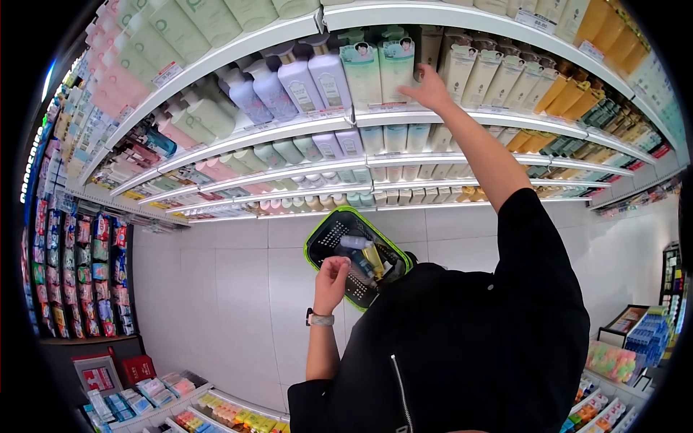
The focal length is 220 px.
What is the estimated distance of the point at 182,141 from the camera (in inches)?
21.41

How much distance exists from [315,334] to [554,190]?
5.292 ft

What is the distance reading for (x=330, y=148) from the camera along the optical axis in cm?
74.9

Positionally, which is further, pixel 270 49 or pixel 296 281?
pixel 296 281

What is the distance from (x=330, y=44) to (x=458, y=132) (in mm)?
320

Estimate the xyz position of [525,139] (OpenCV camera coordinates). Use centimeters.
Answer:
(62.1, -30.1, 60.3)

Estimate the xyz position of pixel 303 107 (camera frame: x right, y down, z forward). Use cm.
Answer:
(-13.9, -29.5, 51.6)

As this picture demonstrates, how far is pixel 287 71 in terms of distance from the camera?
0.398 metres

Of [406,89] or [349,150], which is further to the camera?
[349,150]

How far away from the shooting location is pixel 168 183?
2.796 ft

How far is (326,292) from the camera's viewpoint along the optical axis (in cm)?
47.7

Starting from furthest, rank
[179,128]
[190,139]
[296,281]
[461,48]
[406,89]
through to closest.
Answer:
[296,281]
[190,139]
[179,128]
[406,89]
[461,48]

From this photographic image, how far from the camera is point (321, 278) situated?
1.636 ft

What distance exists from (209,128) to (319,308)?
63.2 cm

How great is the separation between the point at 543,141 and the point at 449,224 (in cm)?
82.6

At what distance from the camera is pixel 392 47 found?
34.2 cm

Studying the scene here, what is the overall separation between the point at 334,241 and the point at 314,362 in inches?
37.28

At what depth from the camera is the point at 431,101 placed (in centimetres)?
39.0

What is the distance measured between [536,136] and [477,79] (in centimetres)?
42.0

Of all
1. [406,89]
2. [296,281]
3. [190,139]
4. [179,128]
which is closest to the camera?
[406,89]

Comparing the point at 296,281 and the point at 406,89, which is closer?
the point at 406,89

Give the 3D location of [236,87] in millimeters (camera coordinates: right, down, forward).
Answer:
(-307, -338, 429)

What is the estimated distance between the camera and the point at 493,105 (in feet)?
1.514
